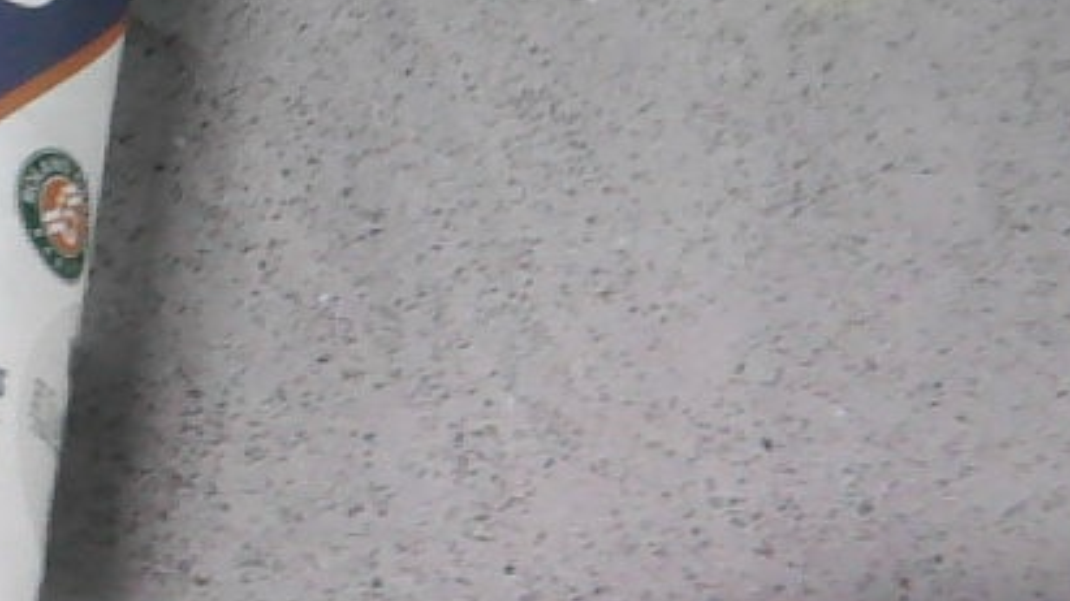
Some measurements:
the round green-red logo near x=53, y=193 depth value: 295 mm
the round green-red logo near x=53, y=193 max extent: 31 mm
